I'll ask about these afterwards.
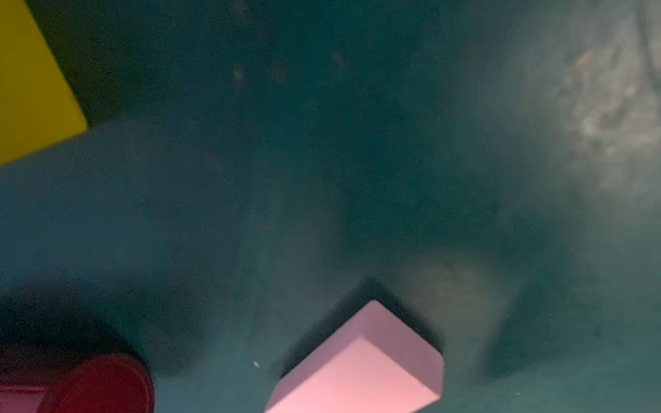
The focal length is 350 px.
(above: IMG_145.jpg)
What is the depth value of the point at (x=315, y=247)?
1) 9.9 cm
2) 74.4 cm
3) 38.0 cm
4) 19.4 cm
1

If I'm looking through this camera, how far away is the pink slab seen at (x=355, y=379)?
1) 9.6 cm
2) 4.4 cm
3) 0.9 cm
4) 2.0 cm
1

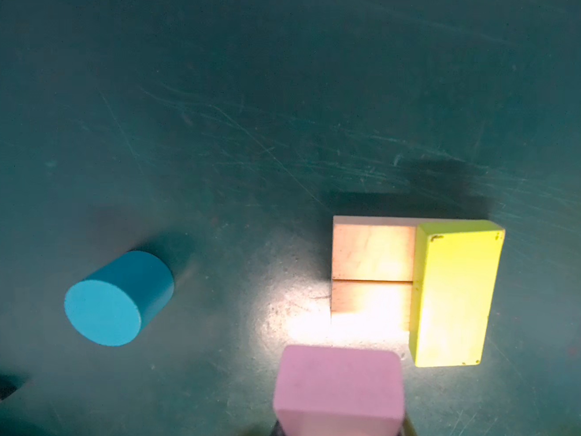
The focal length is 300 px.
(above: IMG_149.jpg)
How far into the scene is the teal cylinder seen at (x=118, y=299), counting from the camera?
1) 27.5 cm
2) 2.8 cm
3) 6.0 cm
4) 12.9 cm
4

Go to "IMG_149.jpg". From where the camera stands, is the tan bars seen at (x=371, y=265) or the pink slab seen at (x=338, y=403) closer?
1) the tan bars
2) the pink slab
2

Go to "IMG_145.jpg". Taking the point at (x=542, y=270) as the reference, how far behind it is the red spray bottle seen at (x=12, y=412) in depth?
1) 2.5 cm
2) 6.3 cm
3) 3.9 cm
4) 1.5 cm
3

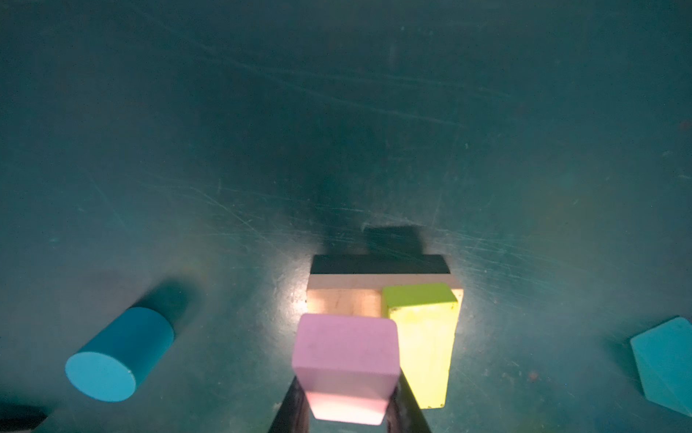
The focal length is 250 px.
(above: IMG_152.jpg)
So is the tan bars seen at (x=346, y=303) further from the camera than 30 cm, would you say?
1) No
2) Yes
1

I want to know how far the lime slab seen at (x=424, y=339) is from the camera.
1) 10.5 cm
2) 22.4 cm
1

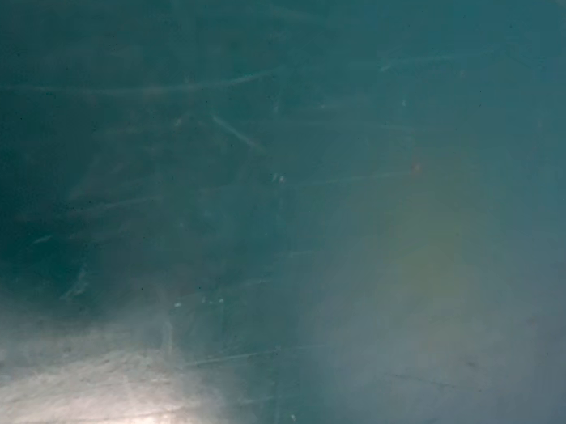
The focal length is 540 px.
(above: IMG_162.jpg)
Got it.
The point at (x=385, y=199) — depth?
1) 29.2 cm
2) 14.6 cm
2

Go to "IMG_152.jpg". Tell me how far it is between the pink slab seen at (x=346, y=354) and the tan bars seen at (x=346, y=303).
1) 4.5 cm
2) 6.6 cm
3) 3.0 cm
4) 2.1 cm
1

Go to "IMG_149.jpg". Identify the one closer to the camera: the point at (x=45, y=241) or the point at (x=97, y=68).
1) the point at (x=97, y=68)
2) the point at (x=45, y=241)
1

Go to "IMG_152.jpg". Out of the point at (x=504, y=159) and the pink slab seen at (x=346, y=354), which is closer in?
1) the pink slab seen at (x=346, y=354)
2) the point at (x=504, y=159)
1

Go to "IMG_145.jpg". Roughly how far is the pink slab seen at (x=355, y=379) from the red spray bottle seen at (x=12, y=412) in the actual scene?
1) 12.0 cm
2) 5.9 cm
1

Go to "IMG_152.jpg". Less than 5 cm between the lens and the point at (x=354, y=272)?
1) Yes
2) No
2

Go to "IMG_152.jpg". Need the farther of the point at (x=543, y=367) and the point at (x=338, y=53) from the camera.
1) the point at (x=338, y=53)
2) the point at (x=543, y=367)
2

